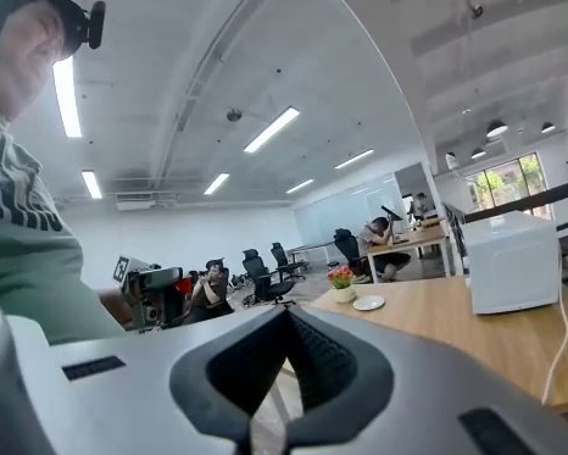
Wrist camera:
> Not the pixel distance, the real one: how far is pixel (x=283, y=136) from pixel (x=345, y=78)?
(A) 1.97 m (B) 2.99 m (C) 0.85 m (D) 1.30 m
A
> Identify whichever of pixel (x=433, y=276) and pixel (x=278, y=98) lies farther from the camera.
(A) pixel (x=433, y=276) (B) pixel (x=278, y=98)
B
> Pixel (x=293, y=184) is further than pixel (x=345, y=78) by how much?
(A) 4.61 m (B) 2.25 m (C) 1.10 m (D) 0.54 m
A
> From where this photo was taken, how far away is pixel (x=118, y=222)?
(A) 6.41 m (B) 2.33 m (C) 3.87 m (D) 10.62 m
C
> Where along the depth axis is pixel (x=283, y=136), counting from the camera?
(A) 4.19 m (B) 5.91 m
A
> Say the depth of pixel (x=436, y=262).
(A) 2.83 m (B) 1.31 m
A
